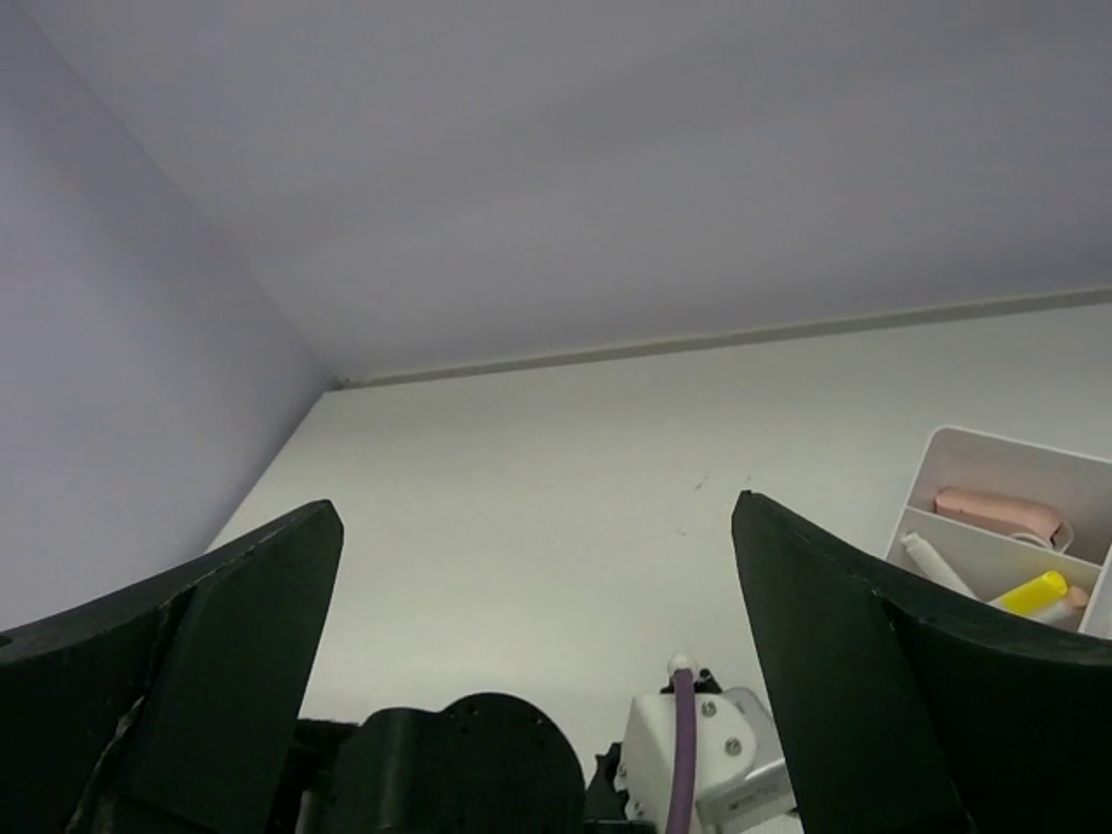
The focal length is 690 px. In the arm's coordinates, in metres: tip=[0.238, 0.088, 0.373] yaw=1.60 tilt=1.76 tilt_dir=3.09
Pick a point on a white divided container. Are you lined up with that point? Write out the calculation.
White divided container: at (963, 459)
Where the gripper would land if lowered straight down: below the image
Gap right in the image ≈ 0.155 m
Gap up in the image ≈ 0.189 m
Image right, in the arm's axes = (cos(yaw), sin(yaw)) = (cos(1.60), sin(1.60)) = (-0.029, 1.000)
Image up, in the arm's axes = (-sin(yaw), cos(yaw)) = (-1.000, -0.029)
Move = gap right × image right + gap up × image up = 0.155 × (-0.029, 1.000) + 0.189 × (-1.000, -0.029) = (-0.193, 0.150) m
Target = tip + move = (0.238, 0.088) + (-0.193, 0.150) = (0.045, 0.238) m
Distance to move = √((-0.193)² + 0.150²) = 0.244 m
Lined up (within 0.02 m)? 0.244 ≥ 0.02, so no
